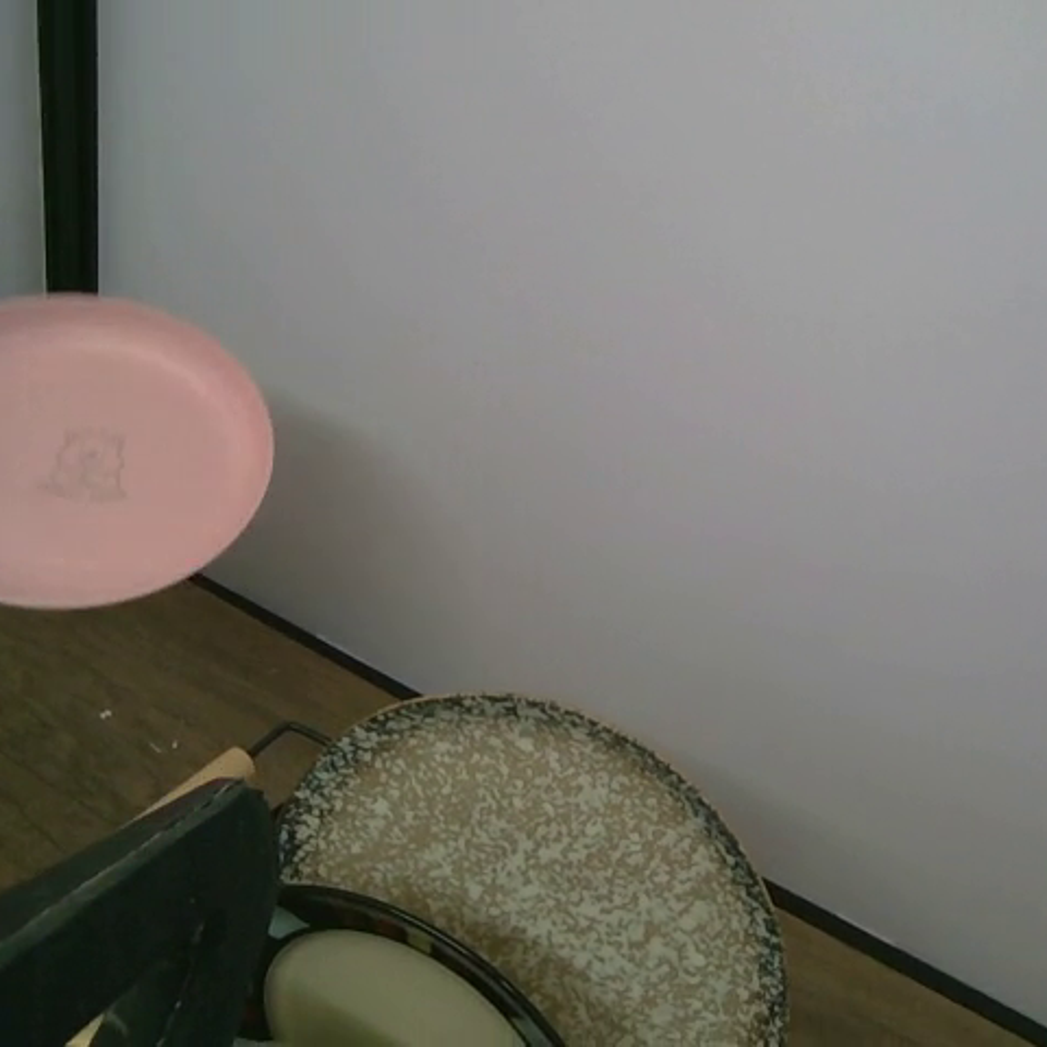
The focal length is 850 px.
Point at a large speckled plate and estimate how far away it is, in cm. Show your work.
Pixel: (498, 816)
Edge pixels: (338, 740), (786, 997)
Apparent span = √((786 − 338)² + (997 − 740)²) = 516 px
Physical span ≈ 24.4 cm
Distance from the camera = focal length × physical span / apparent span = 850 × 24.4 / 516 = 40.2 cm
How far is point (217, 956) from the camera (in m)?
0.084
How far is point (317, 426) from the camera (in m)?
0.721
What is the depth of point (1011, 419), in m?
0.526
